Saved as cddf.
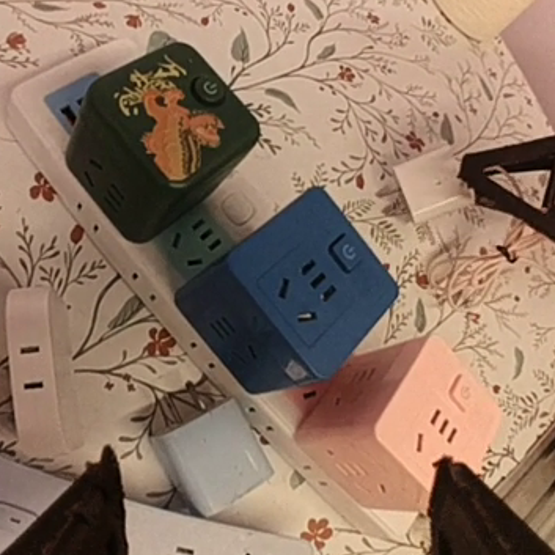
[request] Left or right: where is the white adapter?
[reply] Left.
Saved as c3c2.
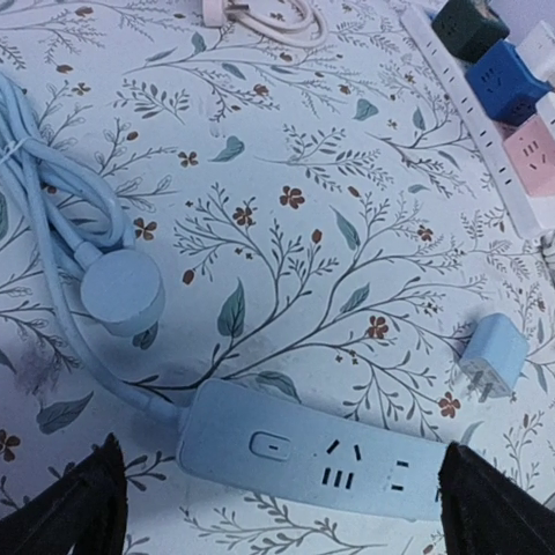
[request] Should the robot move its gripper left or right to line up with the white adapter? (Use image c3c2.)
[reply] Right.
